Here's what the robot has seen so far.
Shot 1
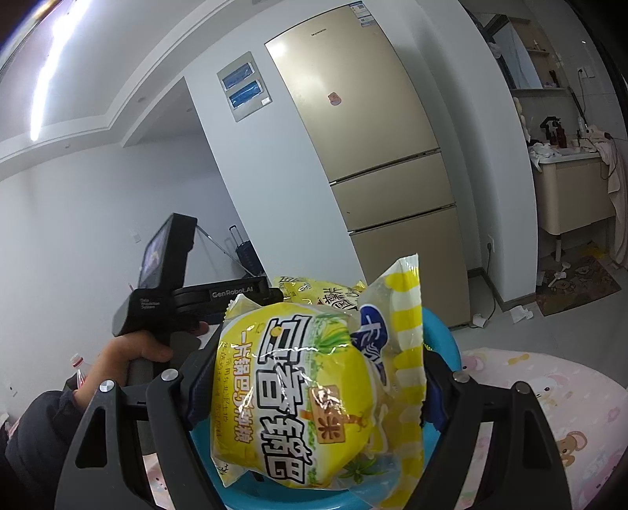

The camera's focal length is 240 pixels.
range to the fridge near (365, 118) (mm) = 863
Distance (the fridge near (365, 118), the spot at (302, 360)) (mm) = 1035
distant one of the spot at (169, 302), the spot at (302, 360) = spot at (169, 302)
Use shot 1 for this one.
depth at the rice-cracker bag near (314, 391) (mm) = 65
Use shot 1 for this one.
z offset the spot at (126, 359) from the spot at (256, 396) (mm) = 66
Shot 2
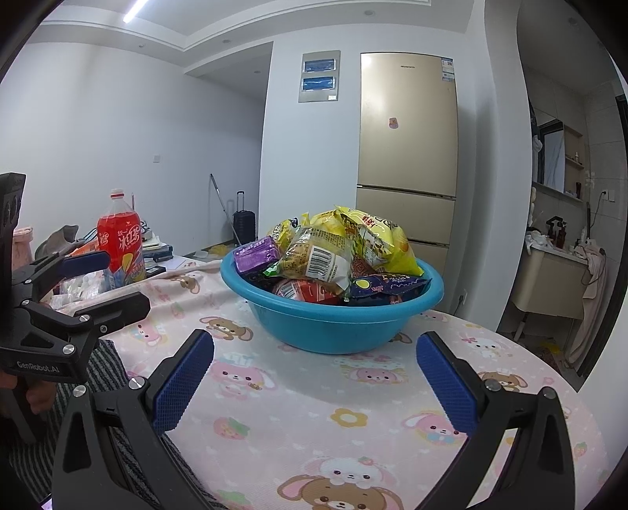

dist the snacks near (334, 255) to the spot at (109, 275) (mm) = 424
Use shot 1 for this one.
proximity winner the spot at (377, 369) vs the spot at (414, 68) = spot at (377, 369)
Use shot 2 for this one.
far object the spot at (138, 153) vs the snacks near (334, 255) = spot at (138, 153)
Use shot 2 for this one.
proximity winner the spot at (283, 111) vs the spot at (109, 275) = spot at (109, 275)
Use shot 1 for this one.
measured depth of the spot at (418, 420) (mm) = 67
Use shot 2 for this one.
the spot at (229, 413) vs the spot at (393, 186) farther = spot at (393, 186)
